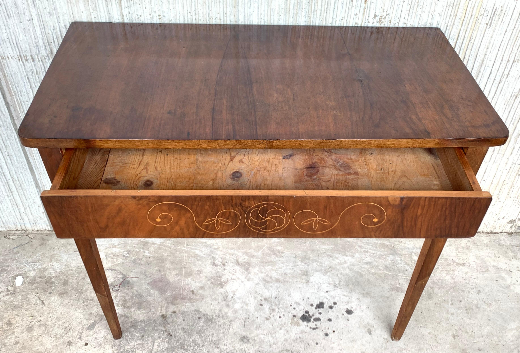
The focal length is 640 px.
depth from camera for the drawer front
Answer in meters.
1.29 m
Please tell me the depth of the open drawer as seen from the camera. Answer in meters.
1.26 m
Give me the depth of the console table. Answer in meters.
1.25 m
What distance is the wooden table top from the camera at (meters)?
1.39 m
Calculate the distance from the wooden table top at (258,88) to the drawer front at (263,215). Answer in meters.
0.29 m
